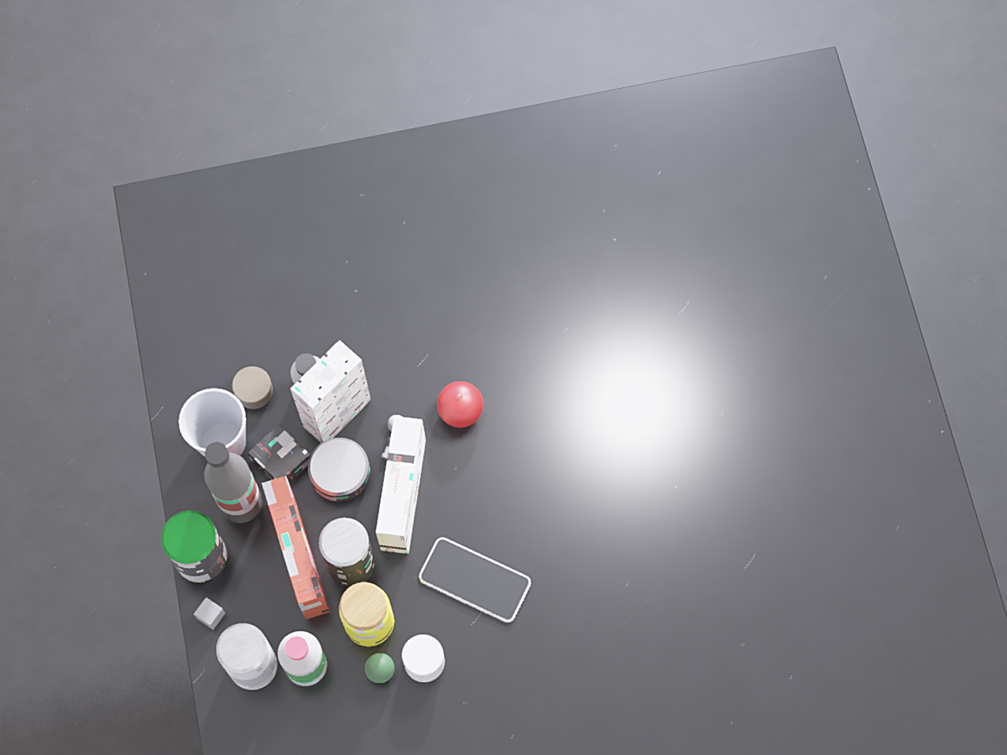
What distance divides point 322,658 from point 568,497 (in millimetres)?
414

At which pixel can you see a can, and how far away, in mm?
[346, 551], 2627 mm

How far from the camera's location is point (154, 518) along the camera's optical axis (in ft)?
11.37

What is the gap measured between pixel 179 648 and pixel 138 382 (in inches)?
19.46

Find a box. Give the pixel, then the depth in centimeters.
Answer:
[279, 455], 276.5 centimeters

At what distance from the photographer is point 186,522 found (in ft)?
8.71

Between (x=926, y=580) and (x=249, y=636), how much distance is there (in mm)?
928

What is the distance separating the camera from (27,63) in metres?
3.77

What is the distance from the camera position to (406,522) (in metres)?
2.67

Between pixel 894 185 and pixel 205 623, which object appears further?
pixel 894 185

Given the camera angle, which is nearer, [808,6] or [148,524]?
[148,524]

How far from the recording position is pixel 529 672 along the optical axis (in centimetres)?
269.2

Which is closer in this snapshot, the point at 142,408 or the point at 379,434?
the point at 379,434

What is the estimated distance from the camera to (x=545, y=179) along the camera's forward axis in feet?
9.65

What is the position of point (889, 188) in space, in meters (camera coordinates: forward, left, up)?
(3.660, -0.714, 0.350)

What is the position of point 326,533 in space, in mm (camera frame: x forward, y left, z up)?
(2635, 235, -207)

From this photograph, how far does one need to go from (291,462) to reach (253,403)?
109 millimetres

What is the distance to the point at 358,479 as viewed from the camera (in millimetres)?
2751

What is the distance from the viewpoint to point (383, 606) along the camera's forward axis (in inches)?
103.01
